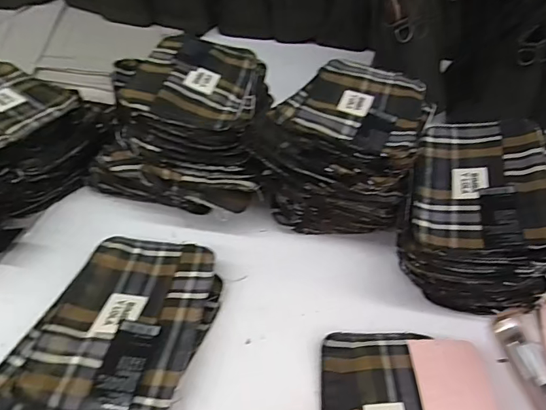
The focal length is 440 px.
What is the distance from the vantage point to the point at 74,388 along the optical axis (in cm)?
35.8

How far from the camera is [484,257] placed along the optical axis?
37.7 centimetres

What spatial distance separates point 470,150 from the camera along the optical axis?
0.48m

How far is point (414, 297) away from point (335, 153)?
184 mm

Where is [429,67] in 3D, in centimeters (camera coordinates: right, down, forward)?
(25.4, -22.2, 69.7)

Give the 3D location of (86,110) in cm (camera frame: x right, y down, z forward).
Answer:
(-23.9, -12.1, 59.4)

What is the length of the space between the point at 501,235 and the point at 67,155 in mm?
495

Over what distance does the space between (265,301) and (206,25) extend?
72.7cm

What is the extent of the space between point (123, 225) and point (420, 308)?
0.36m

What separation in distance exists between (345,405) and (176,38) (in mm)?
506

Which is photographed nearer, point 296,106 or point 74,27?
point 296,106

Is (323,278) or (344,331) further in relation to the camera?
(323,278)

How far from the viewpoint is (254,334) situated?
0.44 m

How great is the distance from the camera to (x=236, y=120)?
1.715ft

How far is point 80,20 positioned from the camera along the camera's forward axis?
98.2cm

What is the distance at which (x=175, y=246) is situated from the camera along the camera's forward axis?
0.49 m

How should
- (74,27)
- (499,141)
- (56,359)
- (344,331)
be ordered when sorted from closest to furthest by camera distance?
(56,359) → (344,331) → (499,141) → (74,27)

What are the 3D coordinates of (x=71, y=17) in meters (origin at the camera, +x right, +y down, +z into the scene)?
(-0.425, -0.397, 0.989)

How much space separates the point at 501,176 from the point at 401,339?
19.9 cm

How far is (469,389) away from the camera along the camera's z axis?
1.244ft

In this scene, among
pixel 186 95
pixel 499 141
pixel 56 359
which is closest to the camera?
pixel 56 359

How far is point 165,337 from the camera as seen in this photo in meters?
0.40

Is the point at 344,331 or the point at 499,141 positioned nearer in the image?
the point at 344,331
